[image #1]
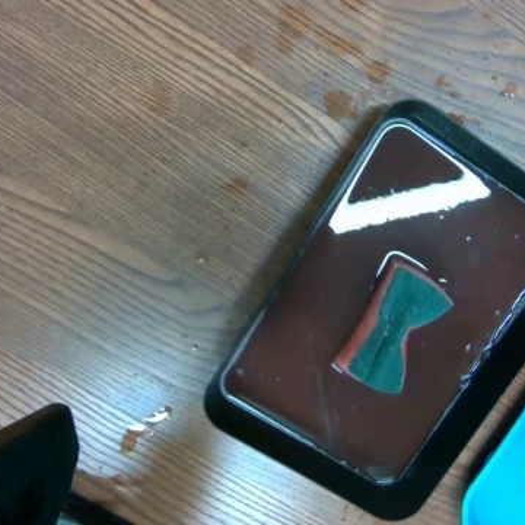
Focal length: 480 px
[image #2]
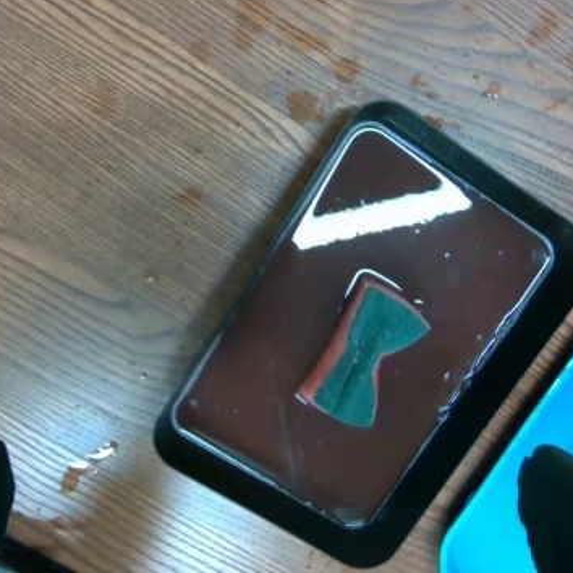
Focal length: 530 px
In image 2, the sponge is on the right.
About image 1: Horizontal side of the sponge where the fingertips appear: left
